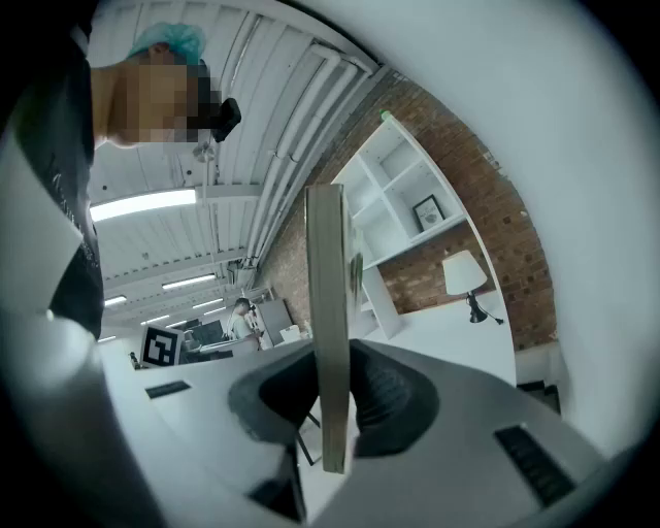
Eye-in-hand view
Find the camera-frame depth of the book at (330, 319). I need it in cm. about 8.4 cm
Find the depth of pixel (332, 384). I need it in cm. about 8.3 cm
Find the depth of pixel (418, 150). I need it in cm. about 56.4 cm
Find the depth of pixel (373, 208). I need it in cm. about 92.7 cm
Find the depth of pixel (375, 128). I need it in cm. about 97.7 cm
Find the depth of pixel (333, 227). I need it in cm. about 8.5 cm
